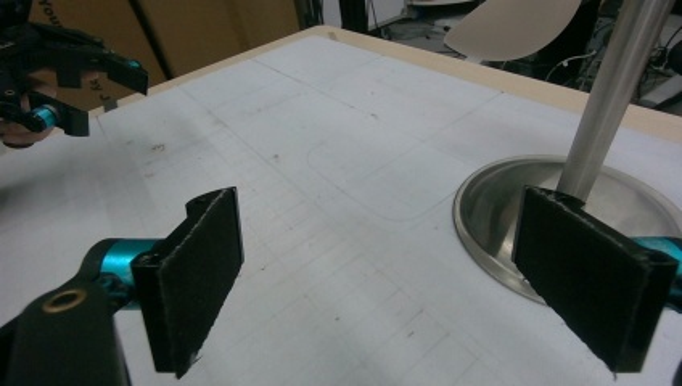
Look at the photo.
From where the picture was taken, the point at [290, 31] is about 200 cm away.
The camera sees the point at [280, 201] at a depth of 30 cm.
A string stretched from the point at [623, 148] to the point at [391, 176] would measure 20 cm.
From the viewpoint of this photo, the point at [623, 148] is 29 cm away.
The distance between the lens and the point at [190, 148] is 40 cm.
